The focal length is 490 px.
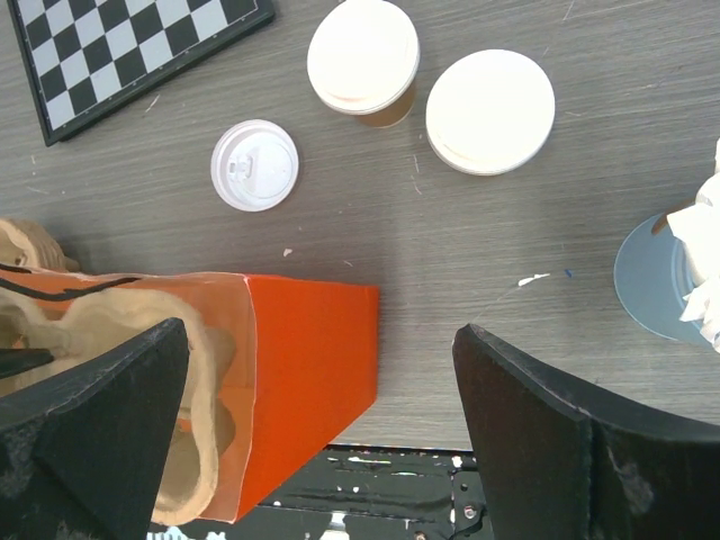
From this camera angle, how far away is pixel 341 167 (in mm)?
482

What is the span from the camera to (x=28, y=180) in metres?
0.59

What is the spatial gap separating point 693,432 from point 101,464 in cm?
10.1

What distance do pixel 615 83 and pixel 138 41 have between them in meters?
0.48

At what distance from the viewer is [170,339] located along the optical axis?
0.13 meters

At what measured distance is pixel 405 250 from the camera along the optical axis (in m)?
0.46

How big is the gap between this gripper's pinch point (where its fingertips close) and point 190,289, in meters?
0.09

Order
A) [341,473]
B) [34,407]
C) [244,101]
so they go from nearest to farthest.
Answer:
[34,407] → [341,473] → [244,101]

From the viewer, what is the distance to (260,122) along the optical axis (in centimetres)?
48.3

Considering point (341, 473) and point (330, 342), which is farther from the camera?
point (341, 473)

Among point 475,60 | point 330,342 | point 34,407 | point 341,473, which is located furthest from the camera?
point 341,473

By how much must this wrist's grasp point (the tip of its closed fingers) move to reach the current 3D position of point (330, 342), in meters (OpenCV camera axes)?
(-0.007, 0.027, 0.167)

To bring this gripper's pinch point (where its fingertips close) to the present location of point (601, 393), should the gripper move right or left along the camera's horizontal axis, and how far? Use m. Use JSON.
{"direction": "right", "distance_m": 0.059}

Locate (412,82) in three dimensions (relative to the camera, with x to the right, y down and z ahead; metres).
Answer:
(0.043, -0.158, 0.414)

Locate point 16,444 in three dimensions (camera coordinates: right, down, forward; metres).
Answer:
(-0.049, 0.025, 0.065)

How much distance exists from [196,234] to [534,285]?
346 mm

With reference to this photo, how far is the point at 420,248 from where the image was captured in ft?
1.51

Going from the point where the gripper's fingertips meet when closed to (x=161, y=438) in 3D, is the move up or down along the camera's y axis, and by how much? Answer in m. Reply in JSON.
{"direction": "down", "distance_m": 0.024}

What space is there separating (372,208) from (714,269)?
29.3 cm

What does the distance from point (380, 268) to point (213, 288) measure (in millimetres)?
276

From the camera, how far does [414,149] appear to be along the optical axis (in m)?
0.47

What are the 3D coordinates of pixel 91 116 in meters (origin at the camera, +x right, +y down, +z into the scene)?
(-0.309, -0.177, 0.541)

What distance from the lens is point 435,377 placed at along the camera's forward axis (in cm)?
45.2

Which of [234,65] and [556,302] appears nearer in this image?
[556,302]

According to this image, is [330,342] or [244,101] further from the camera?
[244,101]

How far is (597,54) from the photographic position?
0.43m

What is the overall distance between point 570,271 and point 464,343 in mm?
323
